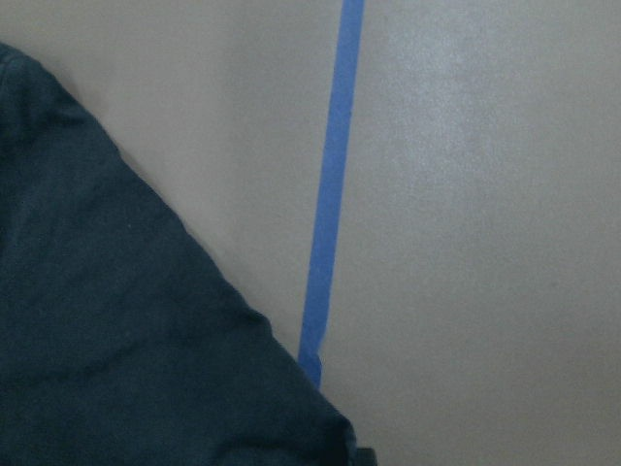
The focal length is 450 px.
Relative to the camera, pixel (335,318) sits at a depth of 178 millimeters.
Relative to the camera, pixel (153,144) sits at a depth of 202 millimeters.
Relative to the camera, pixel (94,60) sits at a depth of 214 millimeters.
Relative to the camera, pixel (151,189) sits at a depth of 196 millimeters.
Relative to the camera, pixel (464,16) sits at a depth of 199 millimeters.
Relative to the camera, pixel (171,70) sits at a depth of 209 millimeters.
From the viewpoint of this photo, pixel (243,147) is 197 millimeters away.
